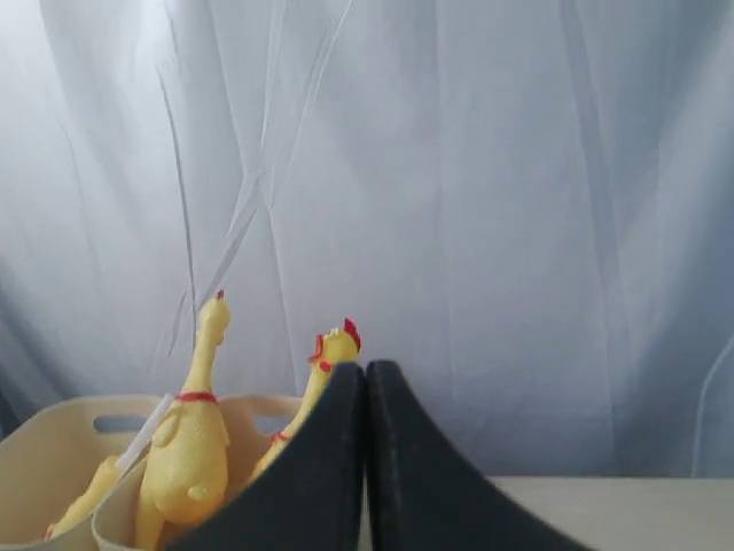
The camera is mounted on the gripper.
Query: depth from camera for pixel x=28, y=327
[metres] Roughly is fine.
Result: 0.98 m
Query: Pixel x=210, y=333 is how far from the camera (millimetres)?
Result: 718 mm
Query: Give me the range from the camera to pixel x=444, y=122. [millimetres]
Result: 740 mm
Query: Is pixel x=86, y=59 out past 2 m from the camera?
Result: no
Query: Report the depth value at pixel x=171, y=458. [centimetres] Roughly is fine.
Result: 60 cm
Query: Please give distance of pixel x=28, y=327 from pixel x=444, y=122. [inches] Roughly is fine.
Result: 31 in
